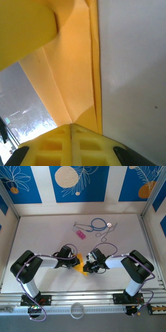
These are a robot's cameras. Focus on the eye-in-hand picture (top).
How much should the claw move across and up or down to aim at the sheet near (70, 79), in m? Roughly is fine. -> left by 0.00, then up by 0.04
